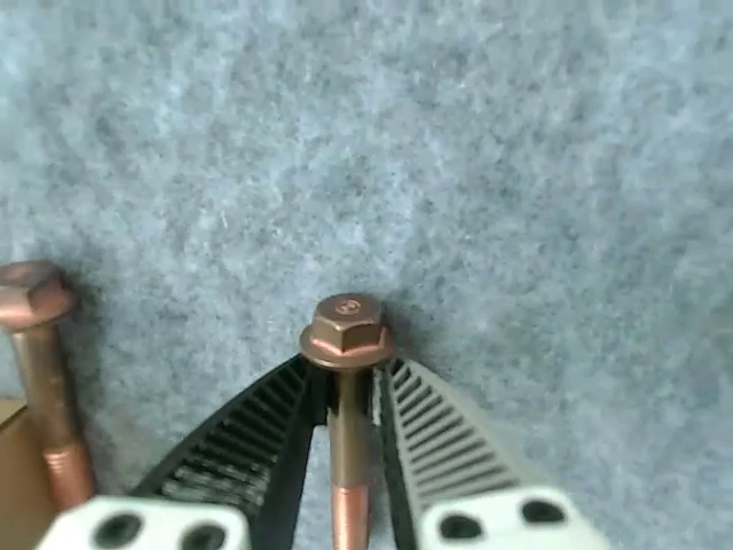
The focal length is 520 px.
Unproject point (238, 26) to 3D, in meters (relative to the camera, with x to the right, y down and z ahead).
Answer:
(-0.024, -0.046, 0.097)

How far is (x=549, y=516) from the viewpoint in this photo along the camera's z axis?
0.242ft

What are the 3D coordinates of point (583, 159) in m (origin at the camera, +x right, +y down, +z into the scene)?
(0.041, -0.022, 0.099)

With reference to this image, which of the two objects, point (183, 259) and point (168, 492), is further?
point (183, 259)

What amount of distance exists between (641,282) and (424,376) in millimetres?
49

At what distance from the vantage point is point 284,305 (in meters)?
0.117

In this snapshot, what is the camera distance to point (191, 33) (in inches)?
3.87

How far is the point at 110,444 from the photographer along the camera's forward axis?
13.7 cm

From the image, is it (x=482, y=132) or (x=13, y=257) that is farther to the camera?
(x=13, y=257)

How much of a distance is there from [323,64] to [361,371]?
0.203ft

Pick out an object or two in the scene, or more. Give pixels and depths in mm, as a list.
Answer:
- copper hex-head bolt [346,332]: 103 mm

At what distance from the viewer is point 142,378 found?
128mm

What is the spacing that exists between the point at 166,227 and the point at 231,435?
0.163 ft

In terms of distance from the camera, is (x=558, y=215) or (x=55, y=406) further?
(x=55, y=406)

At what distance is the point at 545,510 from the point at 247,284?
0.074 meters

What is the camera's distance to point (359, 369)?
10.5 cm

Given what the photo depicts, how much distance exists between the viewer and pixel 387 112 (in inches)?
3.93

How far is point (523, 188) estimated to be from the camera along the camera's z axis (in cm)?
10.2
